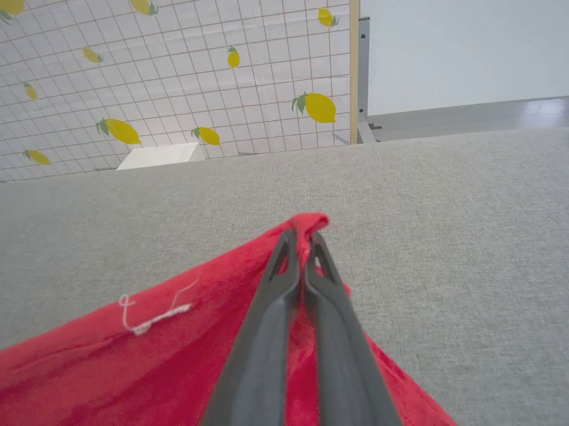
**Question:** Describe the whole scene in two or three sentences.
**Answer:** A gripper with dark fingers reaches in from the bottom of the view to a red cloth lying on a grey surface. The cloth has a whitish cord or string on its left part. Behind the surface are a white grid-patterned panel printed with yellow lemons and, to the right, a plain white panel.

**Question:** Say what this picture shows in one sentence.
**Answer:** A dark two-fingered gripper is at a piece of red fabric on a grey surface, with a lemon-print grid panel behind it.

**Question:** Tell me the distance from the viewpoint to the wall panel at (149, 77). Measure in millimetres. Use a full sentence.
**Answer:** The photo places the wall panel at (149, 77) at a depth of 782 mm.

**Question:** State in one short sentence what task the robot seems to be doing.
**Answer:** The gripper seems to be picking up or folding a piece of red cloth.

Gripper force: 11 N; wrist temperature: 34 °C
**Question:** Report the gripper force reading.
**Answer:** 11 N

